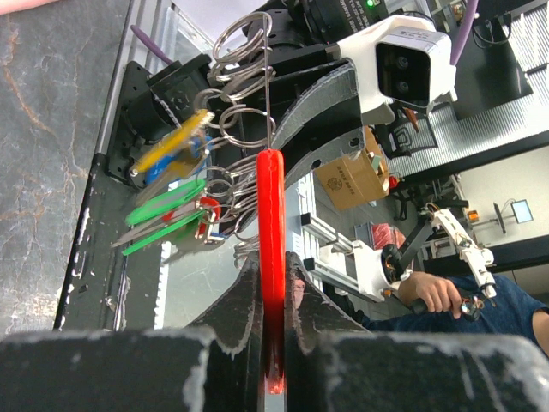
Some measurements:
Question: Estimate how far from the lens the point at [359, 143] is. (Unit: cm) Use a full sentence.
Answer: From where the picture was taken, the point at [359, 143] is about 27.1 cm away.

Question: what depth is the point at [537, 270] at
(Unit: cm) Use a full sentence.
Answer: The z-distance from the camera to the point at [537, 270] is 362.4 cm.

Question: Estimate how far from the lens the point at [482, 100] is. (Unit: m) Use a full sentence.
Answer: Along the camera's viewing axis, the point at [482, 100] is 3.770 m out.

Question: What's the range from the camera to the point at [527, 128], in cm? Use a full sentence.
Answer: The range from the camera to the point at [527, 128] is 358.1 cm.

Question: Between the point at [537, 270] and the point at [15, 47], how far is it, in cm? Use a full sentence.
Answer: The real-world distance between the point at [15, 47] and the point at [537, 270] is approximately 441.2 cm.

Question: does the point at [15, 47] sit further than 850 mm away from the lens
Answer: No

